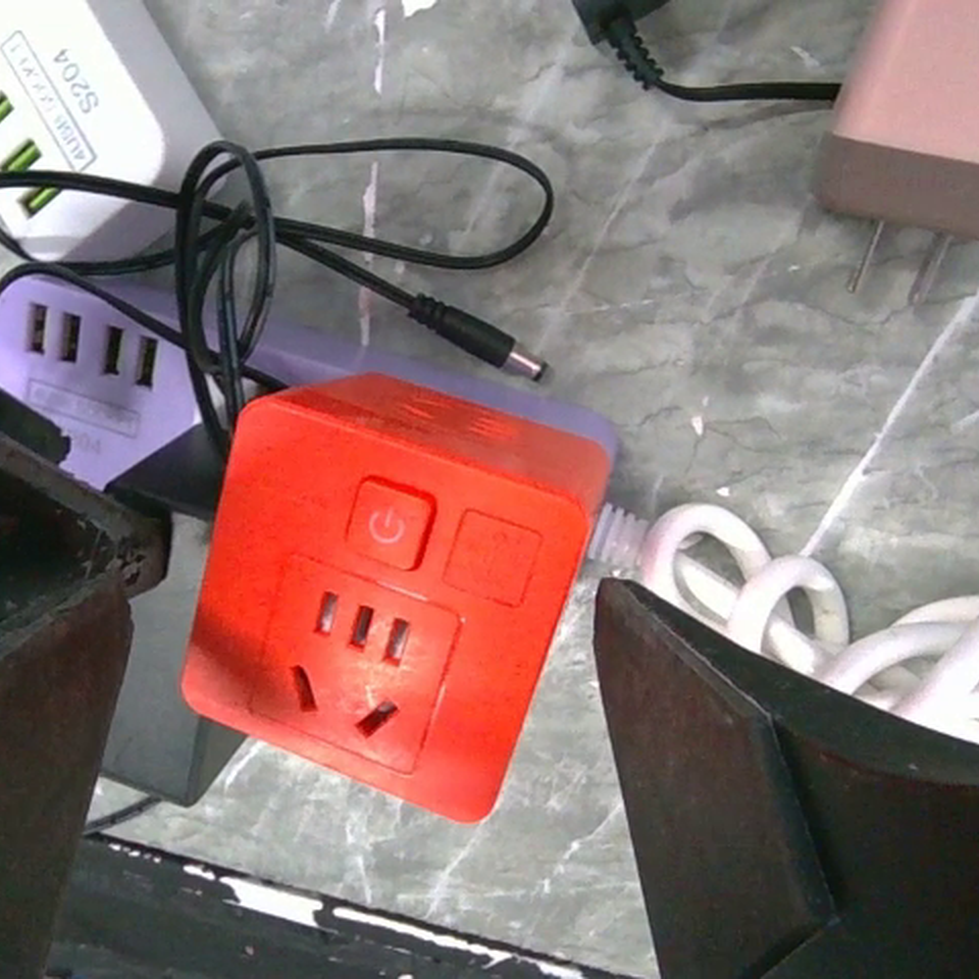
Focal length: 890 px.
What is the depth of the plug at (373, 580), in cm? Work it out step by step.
Actual span ≈ 5.8 cm
Opposite edges: (214, 527), (551, 639)
Apparent span = √((551 - 214)² + (639 - 527)²) = 355 px
Distance = focal length × actual span / apparent span = 890 × 5.8 / 355 = 14.5 cm
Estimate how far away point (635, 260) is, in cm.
20.4
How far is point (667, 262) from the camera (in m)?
0.20
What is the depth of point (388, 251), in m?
0.21
